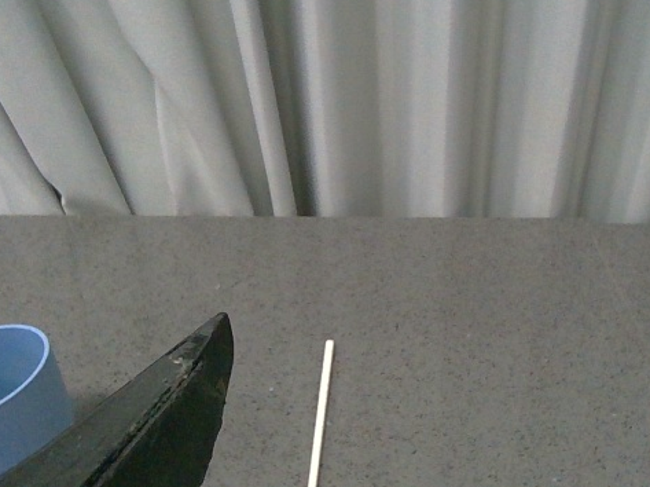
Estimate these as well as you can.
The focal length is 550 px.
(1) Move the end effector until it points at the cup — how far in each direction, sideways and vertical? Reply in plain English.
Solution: 0.231 m to the left and 0.190 m down should do it.
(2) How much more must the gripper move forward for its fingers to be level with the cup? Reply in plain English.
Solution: The cup is 0.137 m ahead.
